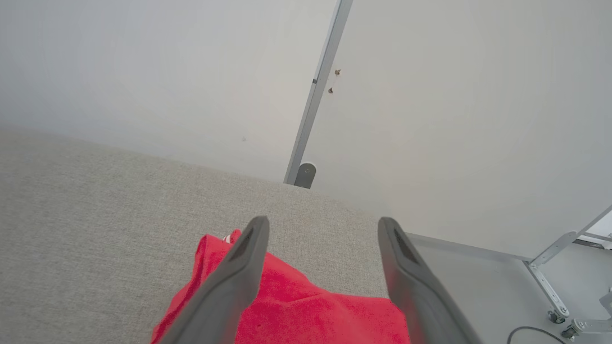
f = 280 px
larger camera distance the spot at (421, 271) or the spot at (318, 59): the spot at (318, 59)
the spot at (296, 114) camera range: 0.550 meters
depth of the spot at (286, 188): 0.424 meters
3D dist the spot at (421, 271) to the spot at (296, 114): 0.495 meters
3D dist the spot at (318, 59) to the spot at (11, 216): 0.452 meters
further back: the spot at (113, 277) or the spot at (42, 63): the spot at (42, 63)
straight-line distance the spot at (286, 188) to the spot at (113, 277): 0.239 meters
